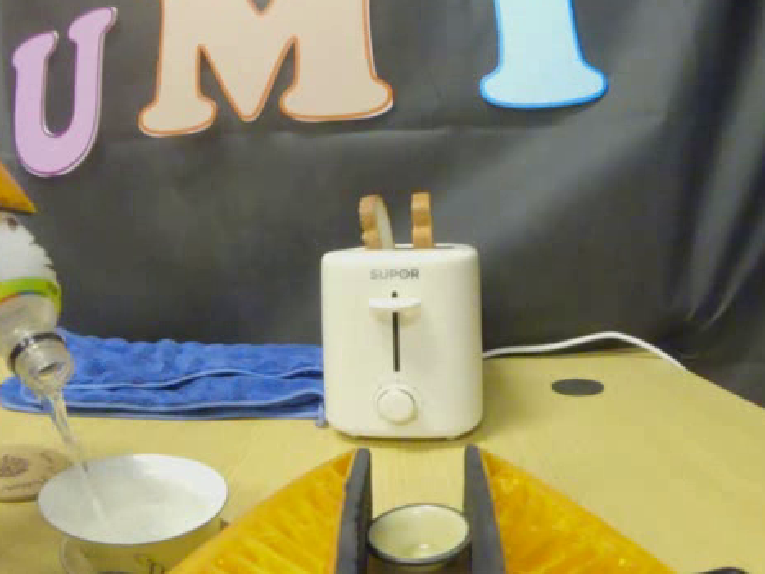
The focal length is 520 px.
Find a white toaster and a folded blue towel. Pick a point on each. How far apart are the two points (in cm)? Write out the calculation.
White toaster: pixel (402, 337), depth ≈ 42.0 cm
Folded blue towel: pixel (167, 379), depth ≈ 49.9 cm
Offset in the image plane ≈ 26.9 cm
Depth offset = 49.9 - 42.0 = 7.9 cm
Total distance = √(offset in the image plane² + depth offset²) = √(26.9² + 7.9²) = 28.0 cm
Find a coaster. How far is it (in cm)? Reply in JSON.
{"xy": [5, 469], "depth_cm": 26.9}
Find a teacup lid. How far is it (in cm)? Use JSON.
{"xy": [418, 538], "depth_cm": 11.5}
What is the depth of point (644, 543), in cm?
23.9
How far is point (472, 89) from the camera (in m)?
0.73
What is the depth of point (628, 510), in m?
0.28
